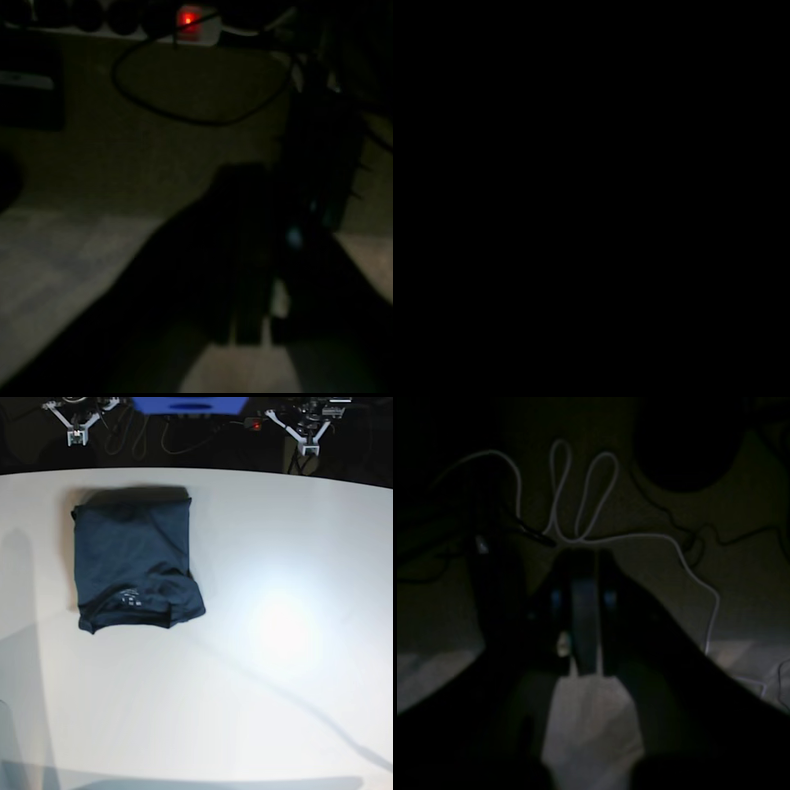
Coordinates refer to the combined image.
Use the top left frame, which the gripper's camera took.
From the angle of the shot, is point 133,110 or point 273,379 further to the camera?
point 273,379

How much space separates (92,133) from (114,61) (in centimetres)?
12.4

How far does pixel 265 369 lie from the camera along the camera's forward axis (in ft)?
3.22

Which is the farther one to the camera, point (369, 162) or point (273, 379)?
point (273, 379)

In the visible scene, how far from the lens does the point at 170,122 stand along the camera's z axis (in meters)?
0.70

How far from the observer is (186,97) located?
26.86 inches

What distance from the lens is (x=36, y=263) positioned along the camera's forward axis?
2.801 feet

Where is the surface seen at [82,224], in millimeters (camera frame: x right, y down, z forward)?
(-204, 52, 805)

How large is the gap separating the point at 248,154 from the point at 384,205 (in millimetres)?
284

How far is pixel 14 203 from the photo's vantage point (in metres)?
0.79

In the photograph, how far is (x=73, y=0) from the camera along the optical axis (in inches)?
19.86

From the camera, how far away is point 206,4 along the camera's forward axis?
52.5cm

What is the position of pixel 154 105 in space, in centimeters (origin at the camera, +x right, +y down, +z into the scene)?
(-6.4, -14.2, 69.2)

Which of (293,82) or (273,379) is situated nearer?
(293,82)

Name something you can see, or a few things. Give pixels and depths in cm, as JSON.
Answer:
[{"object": "red light", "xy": [188, 18], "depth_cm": 52.6}]

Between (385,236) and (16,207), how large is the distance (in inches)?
27.21

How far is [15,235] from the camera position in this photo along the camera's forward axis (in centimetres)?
82.5

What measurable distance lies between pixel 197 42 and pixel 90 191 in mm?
345
